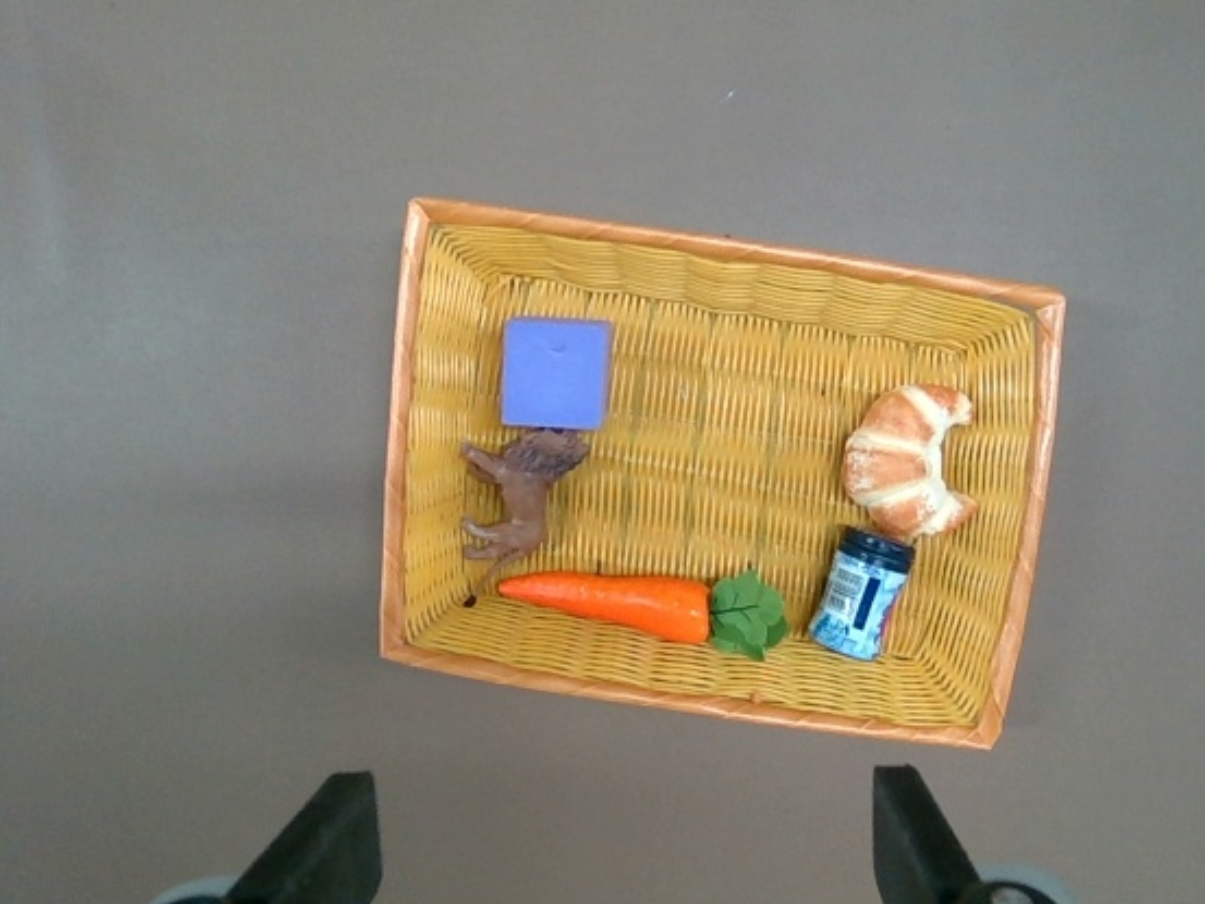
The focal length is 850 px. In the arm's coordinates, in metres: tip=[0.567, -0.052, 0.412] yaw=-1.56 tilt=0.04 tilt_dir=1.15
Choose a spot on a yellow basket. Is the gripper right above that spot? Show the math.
Yellow basket: at (726, 691)
Where the gripper would land: (687, 504)
Gap right in the picture ≈ 0.024 m
Gap up in the picture ≈ -0.113 m
Picture right, in the arm's axes = (cos(yaw), sin(yaw)) = (cos(-1.56), sin(-1.56)) = (0.011, -1.000)
Picture up, in the arm's axes = (-sin(yaw), cos(yaw)) = (1.000, 0.011)
Move = gap right · picture right + gap up · picture up = 0.024 · (0.011, -1.000) + (-0.113) · (1.000, 0.011) = (-0.113, -0.025) m
Target = tip + move = (0.567, -0.052) + (-0.113, -0.025) = (0.454, -0.077) m
Length of the move = √((-0.113)² + (-0.025)²) = 0.116 m
Lined up (within 0.02 m)? 0.116 ≥ 0.02, so no
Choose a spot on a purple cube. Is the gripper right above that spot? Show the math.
Purple cube: at (554, 369)
Where the gripper would land: (687, 504)
Gap right in the picture ≈ -0.075 m
Gap up in the picture ≈ 0.090 m
Picture right, in the arm's axes = (cos(yaw), sin(yaw)) = (cos(-1.56), sin(-1.56)) = (0.011, -1.000)
Picture up, in the arm's axes = (-sin(yaw), cos(yaw)) = (1.000, 0.011)
Move = gap right · picture right + gap up · picture up = -0.075 · (0.011, -1.000) + 0.090 · (1.000, 0.011) = (0.089, 0.076) m
Target = tip + move = (0.567, -0.052) + (0.089, 0.076) = (0.656, 0.024) m
Length of the move = √(0.089² + 0.076²) = 0.117 m
Lined up (within 0.02 m)? 0.117 ≥ 0.02, so no
